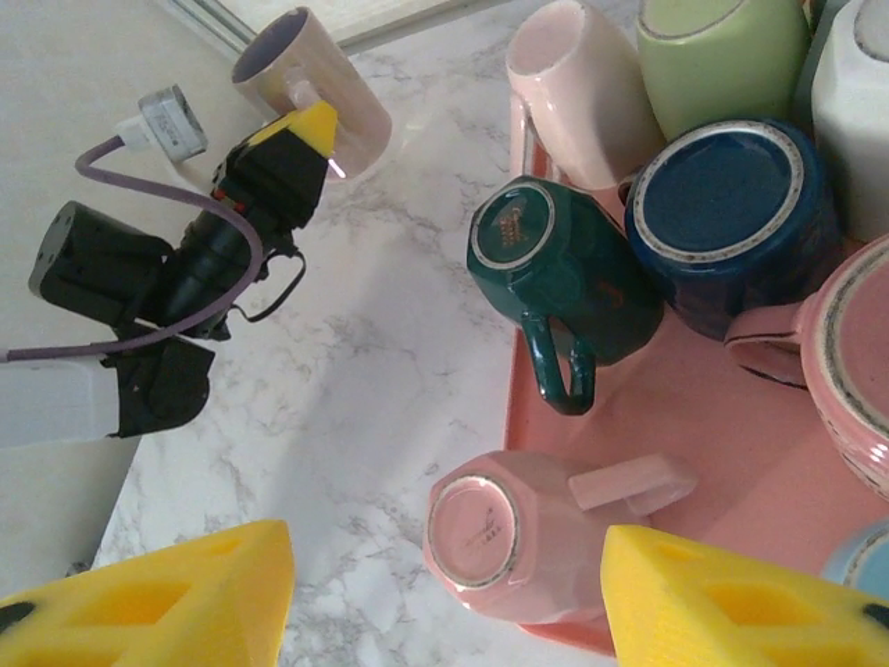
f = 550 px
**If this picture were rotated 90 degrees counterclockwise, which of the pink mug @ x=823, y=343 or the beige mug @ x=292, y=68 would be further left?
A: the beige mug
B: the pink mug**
A

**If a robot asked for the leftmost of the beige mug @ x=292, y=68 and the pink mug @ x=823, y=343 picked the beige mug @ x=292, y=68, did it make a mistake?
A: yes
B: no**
B

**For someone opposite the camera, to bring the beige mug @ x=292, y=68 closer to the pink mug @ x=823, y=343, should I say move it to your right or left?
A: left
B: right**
A

